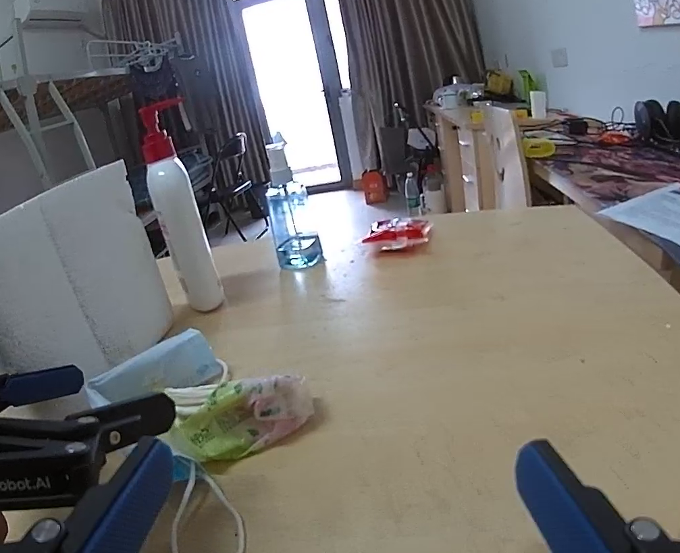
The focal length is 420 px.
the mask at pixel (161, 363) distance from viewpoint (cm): 25.1
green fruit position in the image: Not in this picture
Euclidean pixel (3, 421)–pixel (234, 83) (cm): 385.1
